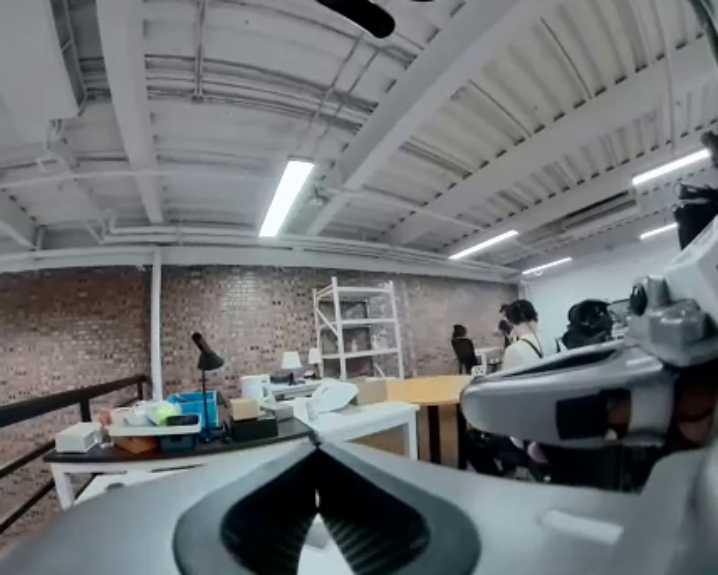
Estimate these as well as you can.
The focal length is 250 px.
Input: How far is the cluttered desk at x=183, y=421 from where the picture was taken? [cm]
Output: About 76 cm from the camera.
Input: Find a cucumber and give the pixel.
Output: The camera can't see the cucumber from here.
